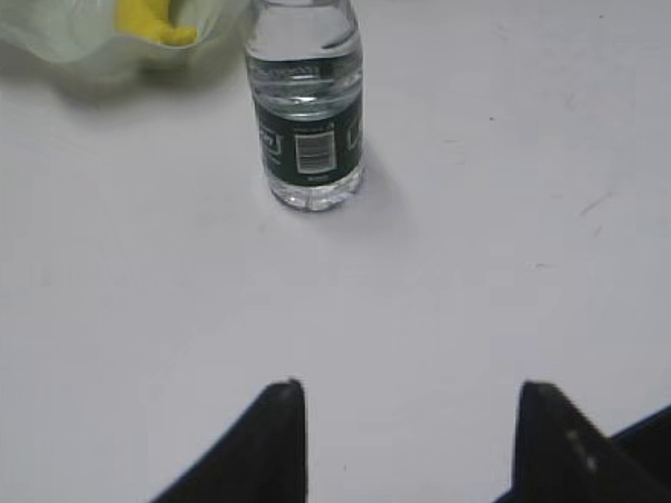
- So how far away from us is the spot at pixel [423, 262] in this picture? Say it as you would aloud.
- Four hundred nineteen millimetres
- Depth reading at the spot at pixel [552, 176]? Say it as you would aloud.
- Four hundred fifty-one millimetres
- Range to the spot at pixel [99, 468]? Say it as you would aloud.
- Three hundred sixty-one millimetres
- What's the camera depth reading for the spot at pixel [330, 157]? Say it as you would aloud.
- Four hundred four millimetres
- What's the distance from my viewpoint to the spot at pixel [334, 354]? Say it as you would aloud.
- Three hundred eighty-eight millimetres
